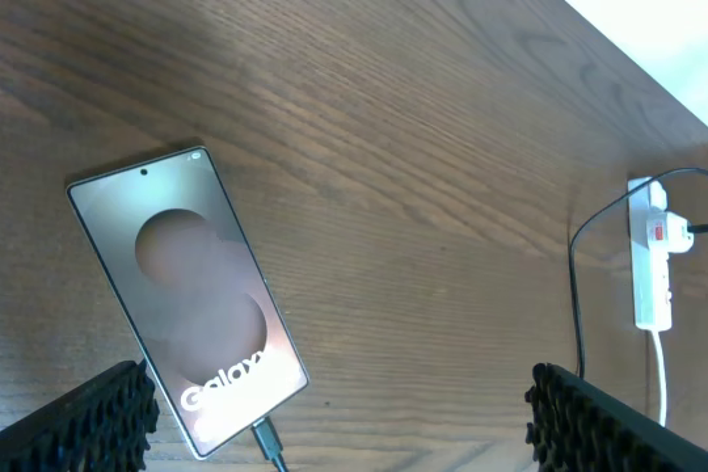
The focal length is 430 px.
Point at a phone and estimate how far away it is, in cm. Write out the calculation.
Pixel: (155, 214)
Edge pixels: (134, 166), (256, 421)
Apparent size = sqrt((256 - 134)**2 + (421 - 166)**2) = 283 px
Actual size ~ 16.1 cm
Depth = focal length * actual size / apparent size = 430 * 16.1 / 283 = 24.5 cm
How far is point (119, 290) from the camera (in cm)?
22.2
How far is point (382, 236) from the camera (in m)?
0.335
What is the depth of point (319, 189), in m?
0.307
